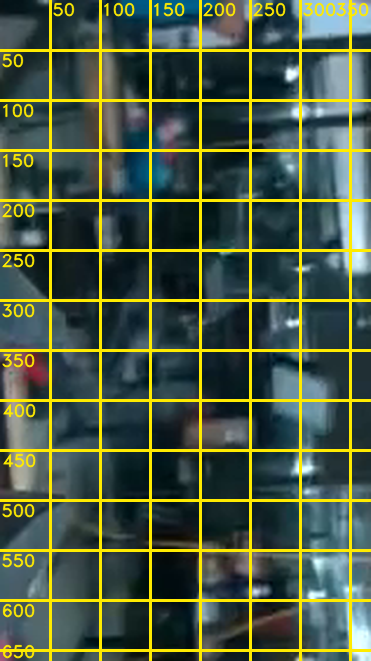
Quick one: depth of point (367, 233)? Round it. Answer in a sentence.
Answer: Point (367, 233) is at a depth of 4.1 m.
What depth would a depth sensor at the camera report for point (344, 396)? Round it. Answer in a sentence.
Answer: Point (344, 396) lies at roughly 4.3 m from the camera.
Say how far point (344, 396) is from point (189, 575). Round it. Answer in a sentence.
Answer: The actual distance between point (344, 396) and point (189, 575) is close to 1.4 m.
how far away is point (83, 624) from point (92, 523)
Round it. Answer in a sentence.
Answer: In the real scene, point (92, 523) and point (83, 624) are separated by 0.6 m, point to point.
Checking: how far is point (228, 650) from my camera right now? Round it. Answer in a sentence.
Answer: Point (228, 650) has a depth from the camera of 4.5 m.
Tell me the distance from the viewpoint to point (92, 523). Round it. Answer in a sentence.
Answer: The camera is separated from point (92, 523) by 4.3 m.
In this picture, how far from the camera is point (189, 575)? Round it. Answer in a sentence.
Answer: The estimated depth of point (189, 575) from the camera is 4.4 m.
